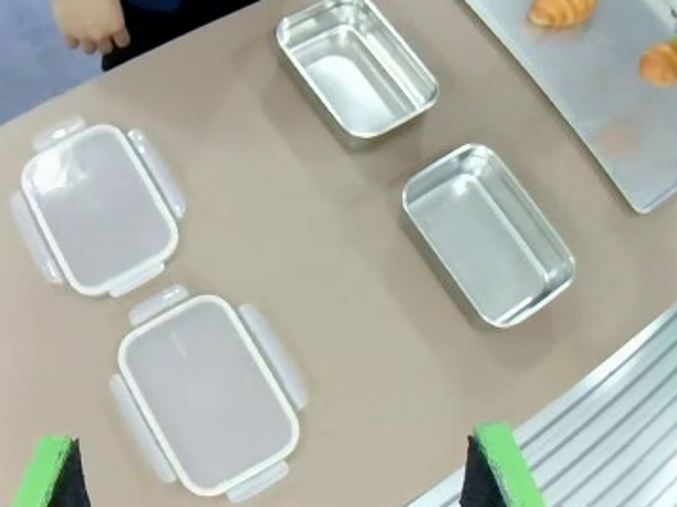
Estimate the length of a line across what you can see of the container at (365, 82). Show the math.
Physical size ≈ 18.0 cm
Edge pixels: (309, 7), (400, 126)
Apparent size = sqrt((400 - 309)^2 + (126 - 7)^2) = 150 px
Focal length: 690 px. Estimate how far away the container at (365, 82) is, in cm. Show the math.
Depth = focal length * physical size / apparent size = 690 * 18.0 / 150 = 82.8 cm
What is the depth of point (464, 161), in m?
0.73
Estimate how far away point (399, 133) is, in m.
0.79
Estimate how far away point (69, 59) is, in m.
1.87
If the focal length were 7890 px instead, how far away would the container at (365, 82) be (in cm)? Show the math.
Depth = focal length * physical size / apparent size = 7890 * 18.0 / 150 = 946.8 cm
